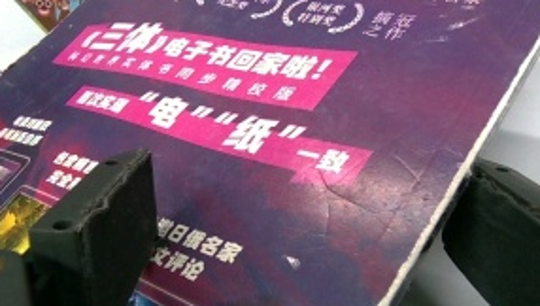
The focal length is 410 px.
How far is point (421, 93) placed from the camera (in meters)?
0.094

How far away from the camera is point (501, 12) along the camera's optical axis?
0.103 metres

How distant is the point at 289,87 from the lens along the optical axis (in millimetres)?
107

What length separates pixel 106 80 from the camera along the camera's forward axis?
0.151 m

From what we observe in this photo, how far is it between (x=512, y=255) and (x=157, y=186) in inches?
2.99

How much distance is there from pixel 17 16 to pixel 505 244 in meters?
0.430

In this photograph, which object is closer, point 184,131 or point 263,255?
point 263,255

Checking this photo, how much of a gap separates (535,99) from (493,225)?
0.085 meters

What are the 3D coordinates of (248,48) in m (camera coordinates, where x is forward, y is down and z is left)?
(0.129, -0.033, 0.007)

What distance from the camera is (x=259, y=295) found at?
7.6 centimetres

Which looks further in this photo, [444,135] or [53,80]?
[53,80]

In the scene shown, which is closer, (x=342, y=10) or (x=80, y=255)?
(x=80, y=255)

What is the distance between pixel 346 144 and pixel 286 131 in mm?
15

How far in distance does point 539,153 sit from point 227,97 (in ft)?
0.322

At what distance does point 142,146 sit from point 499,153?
11.1 centimetres

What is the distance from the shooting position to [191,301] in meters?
0.079

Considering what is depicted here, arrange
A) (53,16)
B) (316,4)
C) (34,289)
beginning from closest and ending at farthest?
(34,289)
(316,4)
(53,16)

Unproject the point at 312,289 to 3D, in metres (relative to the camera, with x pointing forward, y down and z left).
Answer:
(0.074, 0.025, -0.008)

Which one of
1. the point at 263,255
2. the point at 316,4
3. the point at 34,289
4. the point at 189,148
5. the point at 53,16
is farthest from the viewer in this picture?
the point at 53,16

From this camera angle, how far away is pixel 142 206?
0.271 ft

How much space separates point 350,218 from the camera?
81 millimetres

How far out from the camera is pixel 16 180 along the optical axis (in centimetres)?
12.4

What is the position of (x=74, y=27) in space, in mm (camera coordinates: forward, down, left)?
(194, -59, 92)
